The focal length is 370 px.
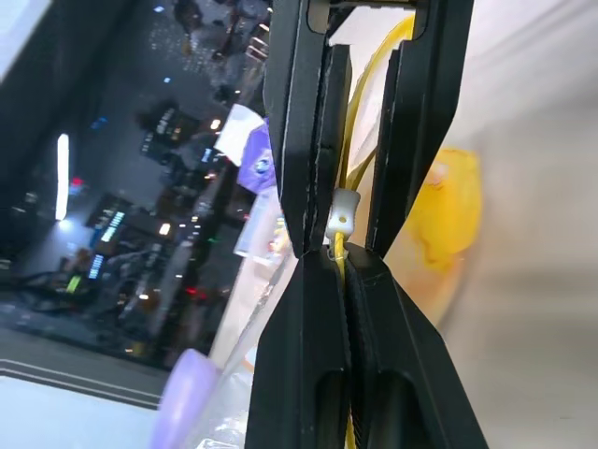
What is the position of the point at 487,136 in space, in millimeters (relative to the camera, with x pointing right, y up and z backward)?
(118, 57, -227)

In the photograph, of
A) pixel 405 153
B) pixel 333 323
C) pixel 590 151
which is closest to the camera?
pixel 333 323

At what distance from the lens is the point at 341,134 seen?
9.1 cm

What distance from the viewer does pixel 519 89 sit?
0.721 ft

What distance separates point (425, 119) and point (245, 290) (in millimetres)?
458

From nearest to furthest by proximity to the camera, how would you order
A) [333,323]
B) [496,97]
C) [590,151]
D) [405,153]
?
1. [333,323]
2. [405,153]
3. [590,151]
4. [496,97]

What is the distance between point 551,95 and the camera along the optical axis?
197 millimetres

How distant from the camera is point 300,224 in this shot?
9.7 cm

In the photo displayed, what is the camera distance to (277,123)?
0.092m

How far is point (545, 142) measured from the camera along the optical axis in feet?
0.616

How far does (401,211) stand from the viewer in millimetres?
95

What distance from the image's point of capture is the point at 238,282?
55.8 cm

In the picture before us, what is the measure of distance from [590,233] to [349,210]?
124 millimetres

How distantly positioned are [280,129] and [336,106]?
0.015 m

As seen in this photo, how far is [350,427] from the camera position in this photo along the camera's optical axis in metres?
0.068

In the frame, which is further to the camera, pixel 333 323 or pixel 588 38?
pixel 588 38

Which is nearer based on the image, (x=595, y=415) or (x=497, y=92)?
(x=595, y=415)

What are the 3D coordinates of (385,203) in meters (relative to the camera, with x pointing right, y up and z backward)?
(0.022, 0.006, -0.093)

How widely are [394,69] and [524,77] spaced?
18.4cm

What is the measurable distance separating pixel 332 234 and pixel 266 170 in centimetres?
48.8

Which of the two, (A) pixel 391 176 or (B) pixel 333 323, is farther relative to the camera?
(A) pixel 391 176

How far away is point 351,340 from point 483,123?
217 mm

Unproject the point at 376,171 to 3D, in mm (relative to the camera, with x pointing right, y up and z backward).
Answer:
(20, 14, -94)
